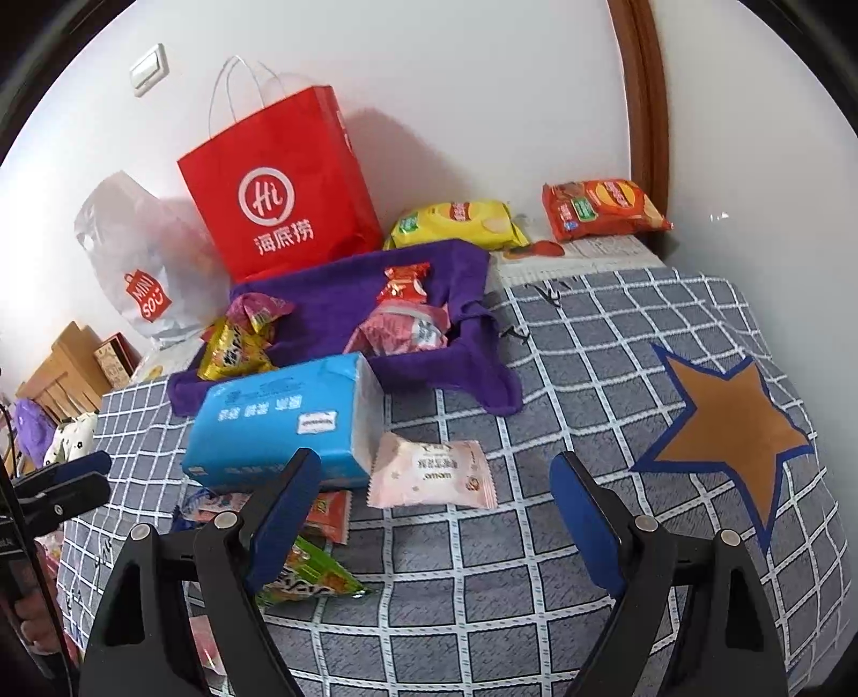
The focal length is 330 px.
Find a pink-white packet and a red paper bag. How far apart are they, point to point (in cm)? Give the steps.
Pink-white packet: pixel (409, 473), depth ≈ 19.2 cm
Red paper bag: pixel (278, 190), depth ≈ 34.5 cm
Difference across the image ≈ 34.3 cm
Depth difference = 34.5 − 19.2 = 15.3 cm
Distance = √(difference across the image² + depth difference²) = √(34.3² + 15.3²) = 37.6 cm
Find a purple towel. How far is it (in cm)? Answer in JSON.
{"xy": [335, 296], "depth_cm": 40.3}
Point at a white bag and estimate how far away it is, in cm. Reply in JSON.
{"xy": [159, 269], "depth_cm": 35.3}
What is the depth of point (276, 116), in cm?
27.1
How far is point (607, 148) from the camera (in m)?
0.414
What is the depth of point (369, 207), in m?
0.442
